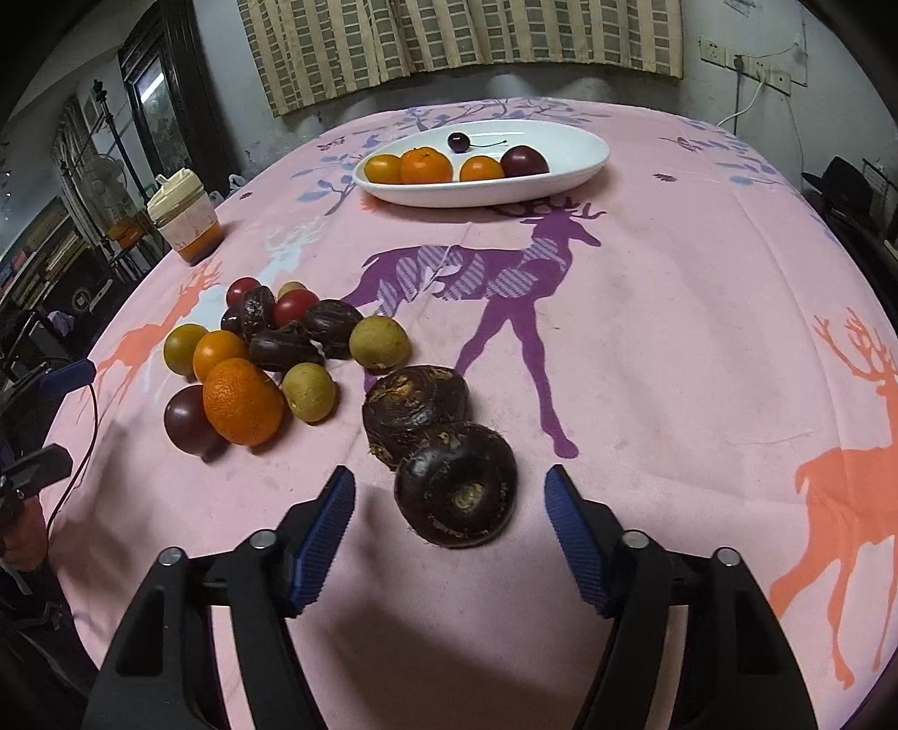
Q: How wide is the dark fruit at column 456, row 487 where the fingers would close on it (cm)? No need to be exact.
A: Somewhere near 4 cm.
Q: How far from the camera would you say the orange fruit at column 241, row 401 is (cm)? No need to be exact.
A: Depth: 13 cm.
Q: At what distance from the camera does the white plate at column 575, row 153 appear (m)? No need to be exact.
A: 0.28 m, roughly.
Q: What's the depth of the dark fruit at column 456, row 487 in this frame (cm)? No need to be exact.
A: The dark fruit at column 456, row 487 sits about 10 cm away.
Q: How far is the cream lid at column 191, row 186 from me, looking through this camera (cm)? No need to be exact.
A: Roughly 28 cm from the viewpoint.
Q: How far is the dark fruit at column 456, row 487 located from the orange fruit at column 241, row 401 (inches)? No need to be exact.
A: Around 4 in, point to point.
